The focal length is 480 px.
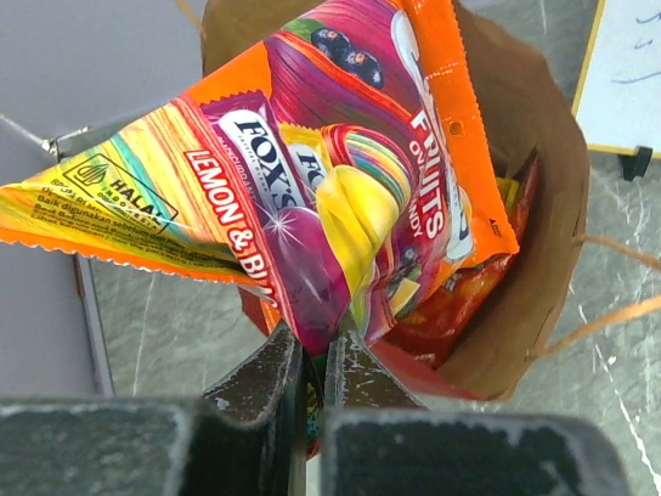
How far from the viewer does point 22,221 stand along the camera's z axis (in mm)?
112

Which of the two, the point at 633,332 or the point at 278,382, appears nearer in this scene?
the point at 278,382

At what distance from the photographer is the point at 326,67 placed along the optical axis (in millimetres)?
138

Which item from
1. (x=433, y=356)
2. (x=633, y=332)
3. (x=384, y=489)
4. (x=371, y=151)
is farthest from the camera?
(x=633, y=332)

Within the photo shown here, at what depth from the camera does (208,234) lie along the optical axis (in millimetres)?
119

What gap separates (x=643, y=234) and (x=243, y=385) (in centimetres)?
55.7

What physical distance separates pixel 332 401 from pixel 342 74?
96mm

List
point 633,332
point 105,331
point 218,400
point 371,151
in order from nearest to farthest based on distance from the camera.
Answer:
point 218,400, point 371,151, point 633,332, point 105,331

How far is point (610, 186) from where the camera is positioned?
1.727 feet

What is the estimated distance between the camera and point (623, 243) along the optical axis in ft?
1.670

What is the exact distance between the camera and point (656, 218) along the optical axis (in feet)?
1.682

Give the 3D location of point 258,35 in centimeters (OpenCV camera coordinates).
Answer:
(-5.8, -17.2, 39.0)

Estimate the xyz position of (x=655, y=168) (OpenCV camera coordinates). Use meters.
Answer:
(0.369, -0.091, 0.527)

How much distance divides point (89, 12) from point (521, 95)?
40.1 centimetres

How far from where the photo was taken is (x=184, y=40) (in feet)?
1.715

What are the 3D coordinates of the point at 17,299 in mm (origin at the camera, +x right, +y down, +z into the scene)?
(-304, 50, 466)

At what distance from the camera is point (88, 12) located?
456 millimetres

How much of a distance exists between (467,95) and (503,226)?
6.5cm

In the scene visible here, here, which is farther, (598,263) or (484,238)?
(598,263)

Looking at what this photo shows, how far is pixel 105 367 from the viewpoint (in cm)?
52.7

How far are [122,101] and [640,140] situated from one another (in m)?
0.594

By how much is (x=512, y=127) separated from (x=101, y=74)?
0.440 meters

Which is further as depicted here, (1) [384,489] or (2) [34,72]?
(2) [34,72]
